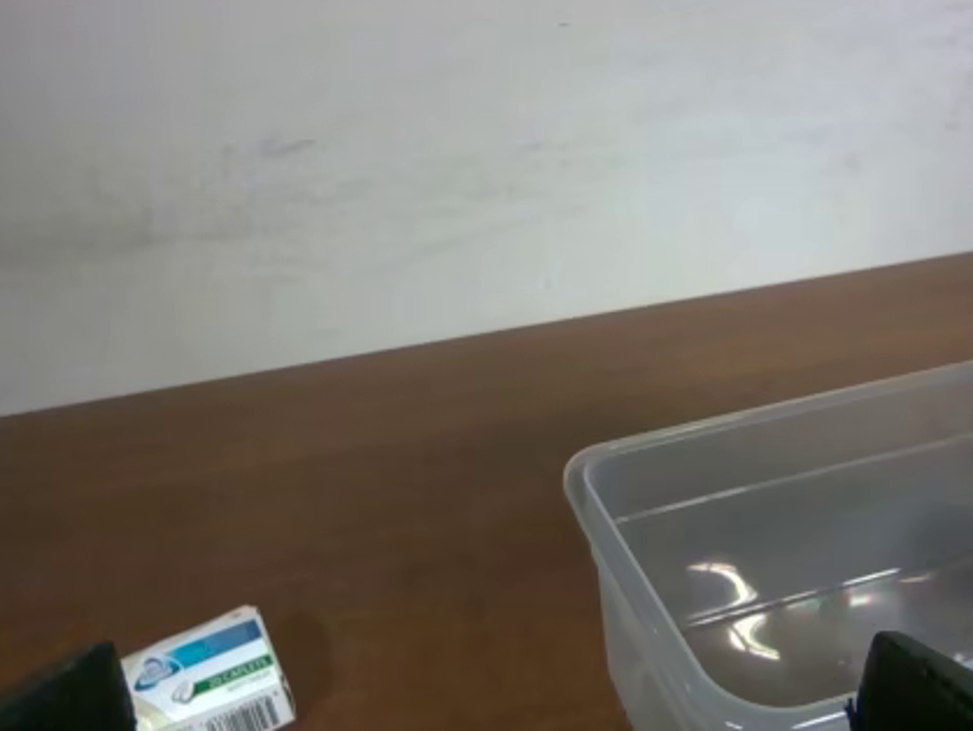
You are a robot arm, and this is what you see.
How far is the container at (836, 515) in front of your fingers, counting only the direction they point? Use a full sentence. The approach depth from the fingertips to the container at (836, 515) is about 7.7 in.
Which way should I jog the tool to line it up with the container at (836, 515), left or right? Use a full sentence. To grasp the container at (836, 515), the jaws have to slide right.
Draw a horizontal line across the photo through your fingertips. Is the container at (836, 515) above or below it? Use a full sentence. In the photo, the container at (836, 515) is above the fingertips.
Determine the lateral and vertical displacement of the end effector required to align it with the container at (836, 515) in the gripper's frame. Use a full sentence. Aligning the claw with the container at (836, 515) in the tool frame takes 5.6 in to the right and 4.2 in down.
